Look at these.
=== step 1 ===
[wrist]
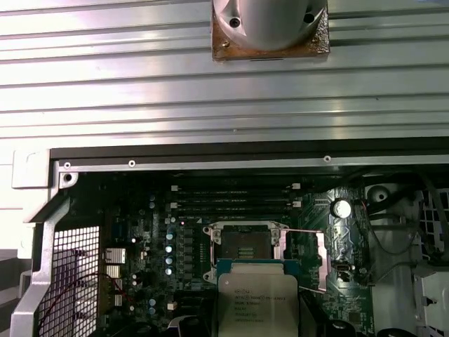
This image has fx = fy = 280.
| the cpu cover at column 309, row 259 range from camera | 32.4 centimeters |
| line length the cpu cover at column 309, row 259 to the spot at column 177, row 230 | 16.1 centimeters |
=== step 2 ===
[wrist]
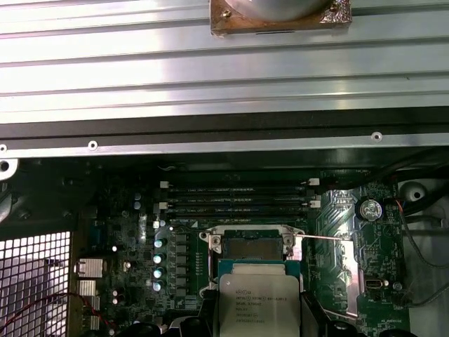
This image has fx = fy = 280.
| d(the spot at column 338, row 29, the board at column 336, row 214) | 21.1 centimeters |
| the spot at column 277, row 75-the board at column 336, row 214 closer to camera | The board at column 336, row 214 |
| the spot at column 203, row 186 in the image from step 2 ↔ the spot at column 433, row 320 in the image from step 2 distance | 25.6 centimeters |
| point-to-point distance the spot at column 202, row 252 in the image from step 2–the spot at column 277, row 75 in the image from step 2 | 21.1 centimeters |
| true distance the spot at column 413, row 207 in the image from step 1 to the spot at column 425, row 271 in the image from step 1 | 10.9 centimeters |
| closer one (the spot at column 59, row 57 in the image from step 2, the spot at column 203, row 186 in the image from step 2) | The spot at column 203, row 186 in the image from step 2 |
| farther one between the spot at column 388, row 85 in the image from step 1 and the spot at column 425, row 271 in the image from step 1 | The spot at column 388, row 85 in the image from step 1 |
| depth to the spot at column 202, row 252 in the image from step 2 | 27.3 centimeters |
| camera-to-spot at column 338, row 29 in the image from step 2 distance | 31.5 centimeters |
